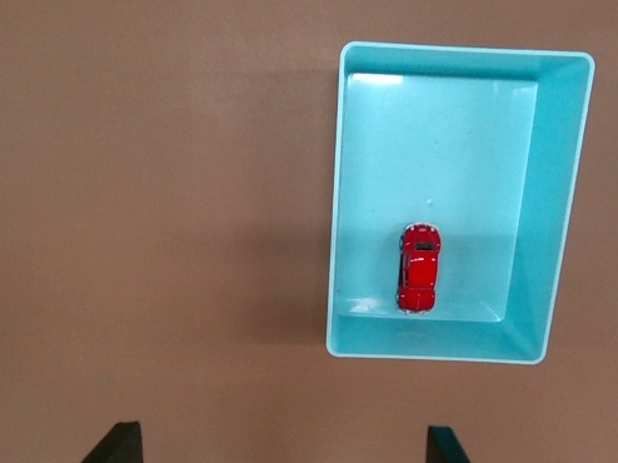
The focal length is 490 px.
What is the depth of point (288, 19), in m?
0.54
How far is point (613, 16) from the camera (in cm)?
53.6
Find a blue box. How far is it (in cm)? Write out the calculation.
Position in the image: (460, 138)
Edges: (334, 198), (569, 209)
Apparent span = √((569 - 334)² + (209 - 198)²) = 235 px
Physical span ≈ 25.7 cm
Distance from the camera = focal length × physical span / apparent span = 490 × 25.7 / 235 = 53.6 cm
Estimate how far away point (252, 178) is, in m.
0.58
